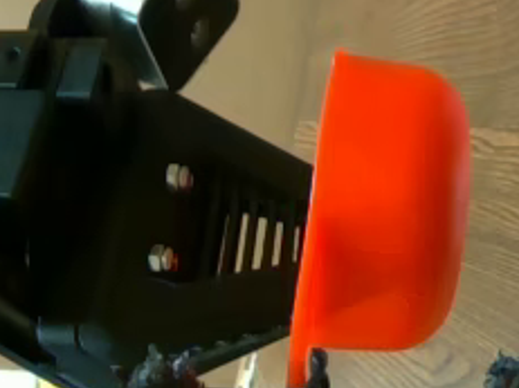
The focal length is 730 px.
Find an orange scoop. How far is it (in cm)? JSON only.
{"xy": [394, 137], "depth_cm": 13.7}
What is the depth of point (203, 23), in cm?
23.0
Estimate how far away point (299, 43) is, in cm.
101.0
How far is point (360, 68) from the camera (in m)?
0.147
